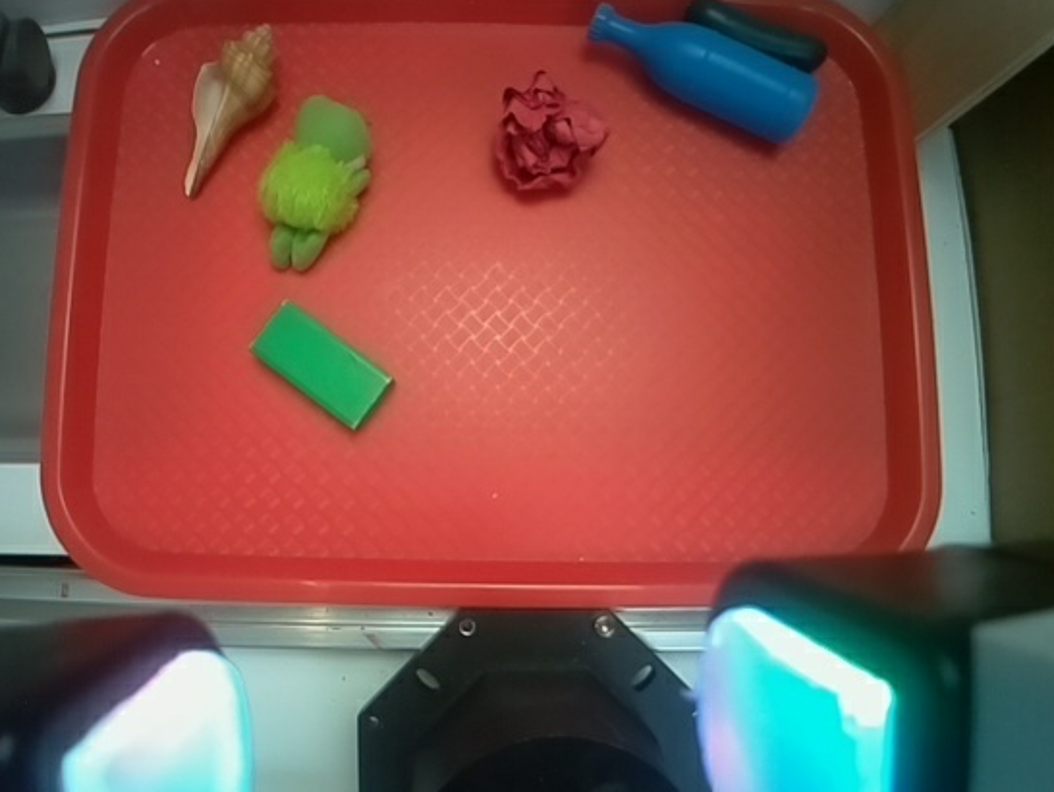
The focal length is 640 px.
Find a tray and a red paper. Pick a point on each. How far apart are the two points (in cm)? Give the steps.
Tray: pixel (668, 439), depth ≈ 29.8 cm
Red paper: pixel (549, 134), depth ≈ 29.0 cm
Offset in the image plane ≈ 15.2 cm
Depth offset = 29.8 - 29.0 = 0.8 cm
Total distance = sqrt(offset in the image plane^2 + depth offset^2) = sqrt(15.2^2 + 0.8^2) = 15.2 cm
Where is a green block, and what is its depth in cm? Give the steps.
Pixel: (321, 366)
Edge pixels: (266, 324), (375, 407)
Size in pixels = sqrt((375 - 266)^2 + (407 - 324)^2) = 137 px
Actual size ≈ 6.5 cm
Depth = focal length * actual size / size in pixels = 640 * 6.5 / 137 = 30.4 cm
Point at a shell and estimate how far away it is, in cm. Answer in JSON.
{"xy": [230, 99], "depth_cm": 29.2}
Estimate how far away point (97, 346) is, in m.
0.302
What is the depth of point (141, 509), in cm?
29.5
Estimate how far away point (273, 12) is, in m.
0.311
